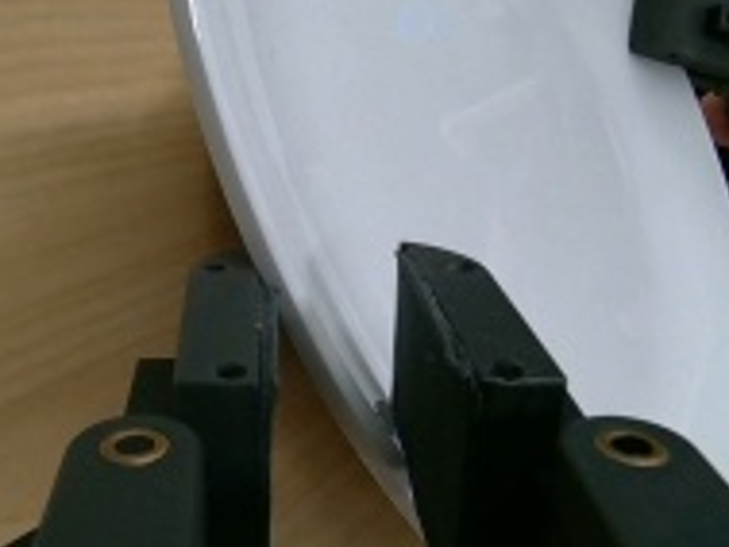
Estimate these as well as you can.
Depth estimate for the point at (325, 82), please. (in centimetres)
Somewhere near 17.7 centimetres.
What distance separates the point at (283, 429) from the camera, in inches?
7.7 inches, roughly.
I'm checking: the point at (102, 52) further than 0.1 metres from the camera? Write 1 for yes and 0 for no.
1
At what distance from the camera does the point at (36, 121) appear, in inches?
I'd estimate 7.4 inches.
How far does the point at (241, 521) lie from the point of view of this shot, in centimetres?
About 8.0 centimetres.
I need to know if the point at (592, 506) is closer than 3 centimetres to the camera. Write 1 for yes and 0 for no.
0
